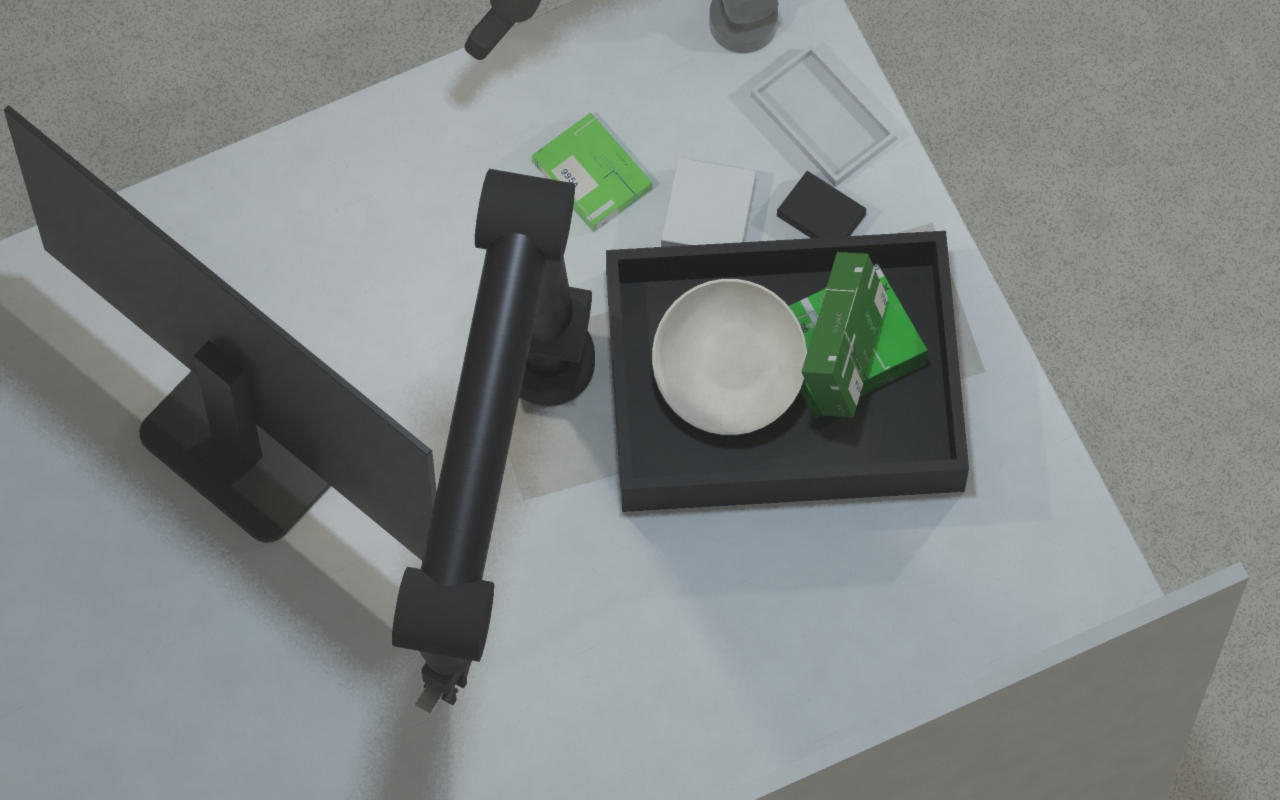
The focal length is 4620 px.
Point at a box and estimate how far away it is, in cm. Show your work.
Location: (844, 334)
Edge pixels: (822, 412), (867, 255)
Span in the image = sqrt((867 - 822)**2 + (412 - 255)**2) = 163 px
Real span ~ 18.8 cm
Distance = focal length * real span / span in the image = 4620 * 18.8 / 163 = 532.9 cm
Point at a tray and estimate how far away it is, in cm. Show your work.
Location: (823, 115)
Edge pixels: (779, 68), (866, 161)
Span in the image = sqrt((866 - 779)**2 + (161 - 68)**2) = 127 px
Real span ~ 16.0 cm
Distance = focal length * real span / span in the image = 4620 * 16.0 / 127 = 582.0 cm
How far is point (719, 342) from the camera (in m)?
5.401
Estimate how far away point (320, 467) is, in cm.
523.1
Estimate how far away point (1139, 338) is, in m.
6.335
